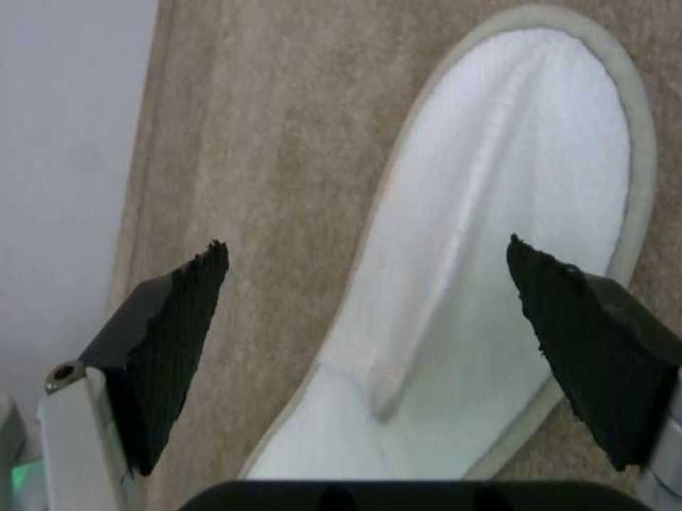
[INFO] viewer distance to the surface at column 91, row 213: 16.5 in.
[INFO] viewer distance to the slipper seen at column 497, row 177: 5.6 in.
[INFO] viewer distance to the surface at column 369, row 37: 9.4 in.
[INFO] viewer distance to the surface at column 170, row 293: 3.6 in.
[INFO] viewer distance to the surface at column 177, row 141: 15.9 in.
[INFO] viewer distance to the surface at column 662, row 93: 5.4 in.
